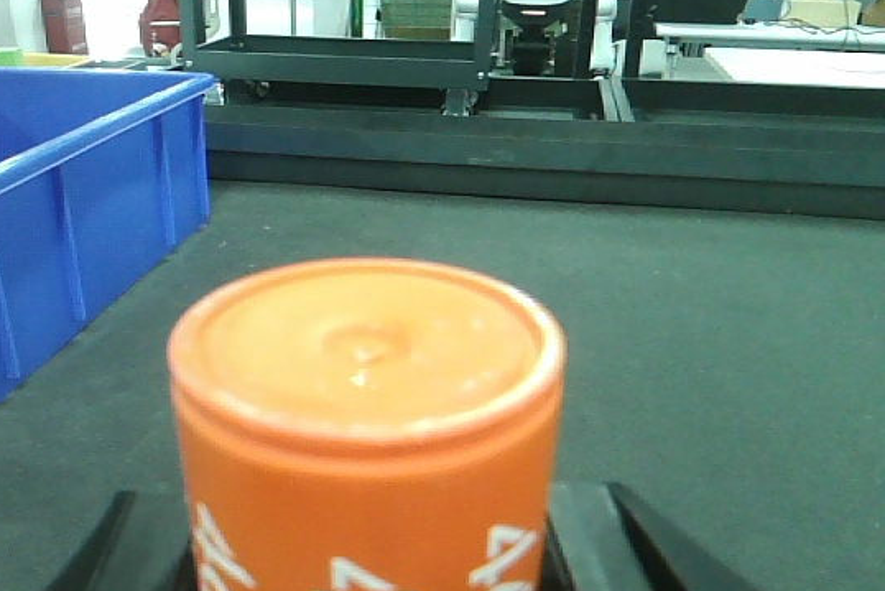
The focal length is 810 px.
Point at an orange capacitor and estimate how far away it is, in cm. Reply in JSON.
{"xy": [367, 445], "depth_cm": 7.4}
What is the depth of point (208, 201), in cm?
95.9
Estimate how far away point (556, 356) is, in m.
0.087
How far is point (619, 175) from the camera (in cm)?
101.2
